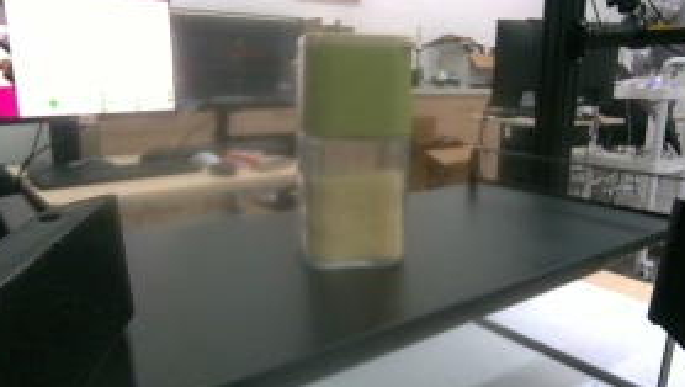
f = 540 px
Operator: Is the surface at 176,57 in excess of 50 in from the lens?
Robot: Yes.
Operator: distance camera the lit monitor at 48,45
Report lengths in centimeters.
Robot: 140.6
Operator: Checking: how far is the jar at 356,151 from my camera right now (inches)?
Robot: 11.2
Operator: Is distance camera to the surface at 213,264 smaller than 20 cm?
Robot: No.
